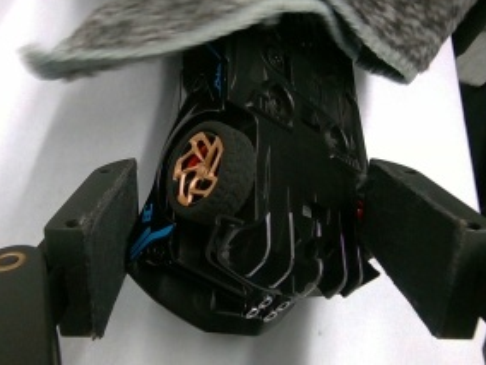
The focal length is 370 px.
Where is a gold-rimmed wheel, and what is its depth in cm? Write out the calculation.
Location: (209, 161)
Endpoints: (210, 122), (210, 223)
Span in the image = 223 - 122 = 101 px
Physical span ≈ 2.0 cm
Distance = focal length * physical span / span in the image = 370 * 2.0 / 101 = 7.3 cm
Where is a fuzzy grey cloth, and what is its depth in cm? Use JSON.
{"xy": [391, 9], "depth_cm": 11.2}
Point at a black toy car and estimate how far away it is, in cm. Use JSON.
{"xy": [245, 245], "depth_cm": 7.0}
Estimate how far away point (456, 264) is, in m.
0.066
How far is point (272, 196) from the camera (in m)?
0.074
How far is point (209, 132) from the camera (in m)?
0.075
